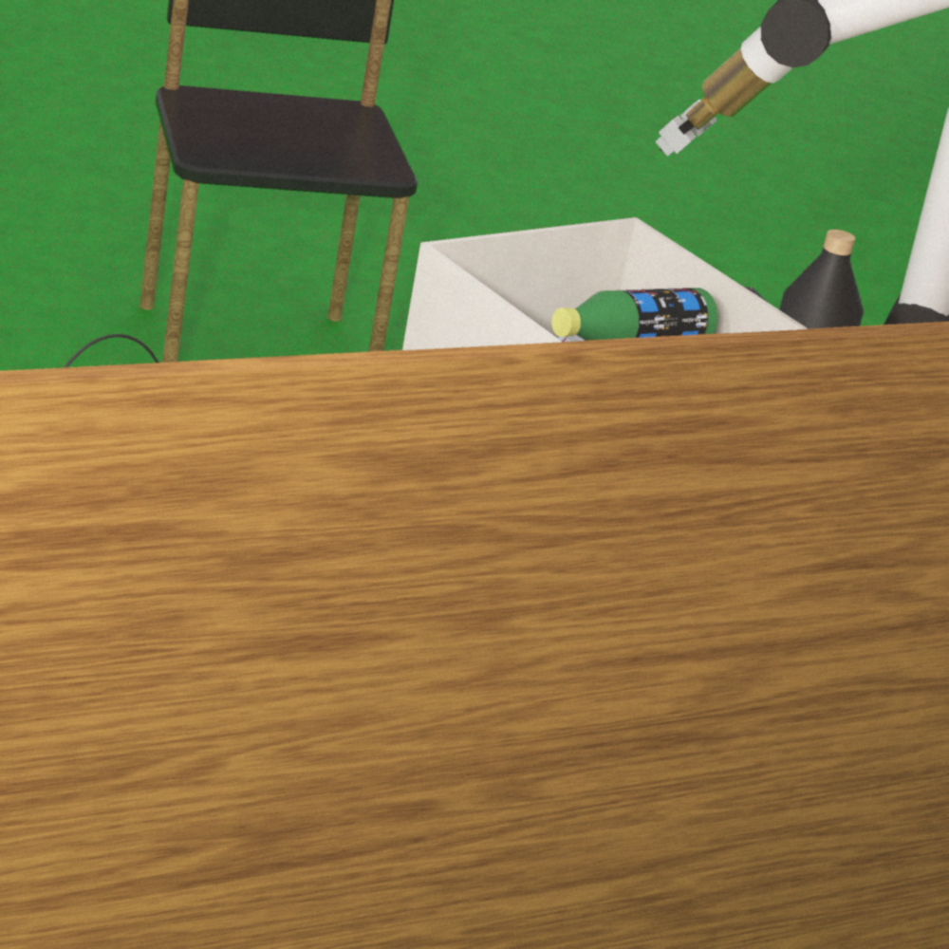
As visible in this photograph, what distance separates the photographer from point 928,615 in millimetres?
2178

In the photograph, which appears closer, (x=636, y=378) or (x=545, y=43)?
(x=636, y=378)

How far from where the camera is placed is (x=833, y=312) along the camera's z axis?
95.87 inches

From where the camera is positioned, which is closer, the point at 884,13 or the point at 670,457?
the point at 670,457

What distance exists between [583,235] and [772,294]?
8.666ft

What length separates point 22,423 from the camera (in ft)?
5.408

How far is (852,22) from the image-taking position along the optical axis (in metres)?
2.621

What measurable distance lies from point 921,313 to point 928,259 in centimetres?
6.5

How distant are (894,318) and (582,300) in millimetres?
396

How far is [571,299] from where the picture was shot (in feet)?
8.623

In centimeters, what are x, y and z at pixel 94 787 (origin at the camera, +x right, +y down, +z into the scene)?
(-30.4, 25.0, 184.5)

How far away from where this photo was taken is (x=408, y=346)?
8.243 ft

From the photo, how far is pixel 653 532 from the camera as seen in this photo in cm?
197.0

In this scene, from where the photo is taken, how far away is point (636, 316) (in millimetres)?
2428

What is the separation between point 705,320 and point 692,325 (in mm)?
20

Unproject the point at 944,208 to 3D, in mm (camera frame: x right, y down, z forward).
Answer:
(549, -311, 2693)

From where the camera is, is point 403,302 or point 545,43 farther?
point 545,43

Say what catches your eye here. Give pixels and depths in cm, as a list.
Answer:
- bottle (640, 314): 243.1 cm
